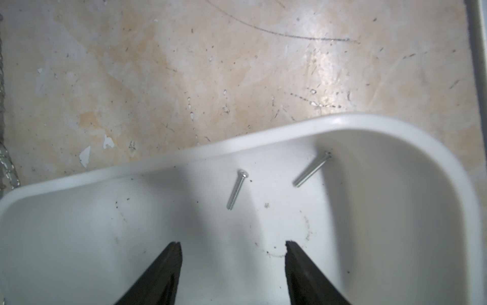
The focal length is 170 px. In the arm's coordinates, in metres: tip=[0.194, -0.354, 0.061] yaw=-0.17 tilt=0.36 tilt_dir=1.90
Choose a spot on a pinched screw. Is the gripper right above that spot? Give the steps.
Pinched screw: pixel (242, 174)
Spot straight below the gripper: (246, 208)
Error right in the image: about -0.003 m
Error up in the image: about 0.028 m
Image right, in the arm's axes = (cos(yaw), sin(yaw)) = (cos(-0.17), sin(-0.17)) = (0.986, -0.169)
Image up, in the arm's axes = (-sin(yaw), cos(yaw)) = (0.169, 0.986)
Move = error right * image right + error up * image up = -0.003 * (0.986, -0.169) + 0.028 * (0.169, 0.986) = (0.002, 0.028) m
Target = tip + move = (0.194, -0.354) + (0.002, 0.028) = (0.196, -0.326) m
Length of the move = sqrt(0.002^2 + 0.028^2) = 0.028 m
Lined up (within 0.02 m)? 0.028 >= 0.02, so no
